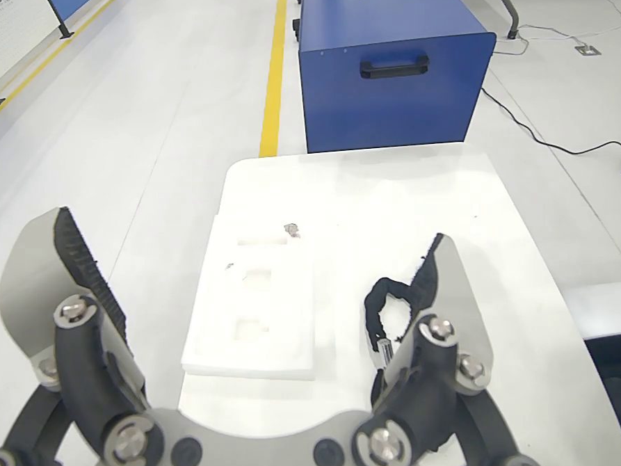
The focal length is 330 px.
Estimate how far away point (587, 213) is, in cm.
124.2
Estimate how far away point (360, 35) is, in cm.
73.9
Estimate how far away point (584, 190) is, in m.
1.311
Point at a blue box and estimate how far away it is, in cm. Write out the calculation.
Pixel: (393, 68)
Endpoints: (300, 63), (493, 48)
Span in the image = √((493 − 300)² + (63 − 48)²) = 194 px
Physical span ≈ 40.2 cm
Distance = focal length × physical span / span in the image = 330 × 40.2 / 194 = 68.4 cm
